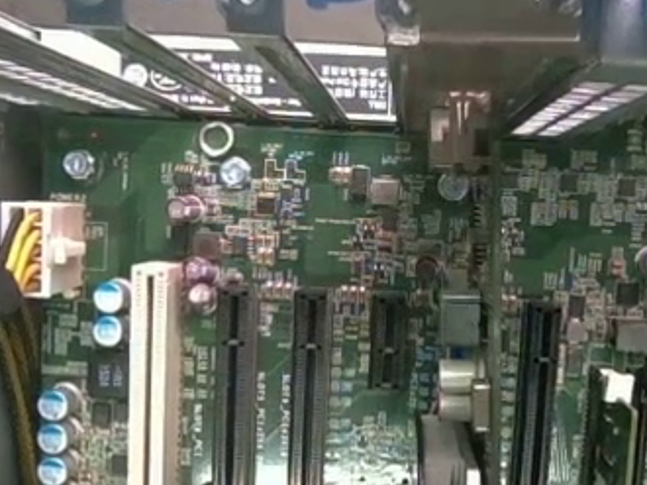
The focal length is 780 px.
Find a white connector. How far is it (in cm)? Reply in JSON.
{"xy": [59, 238], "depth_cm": 19.1}
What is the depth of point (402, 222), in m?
0.21
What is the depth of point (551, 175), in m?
0.21
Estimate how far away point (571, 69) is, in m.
0.11
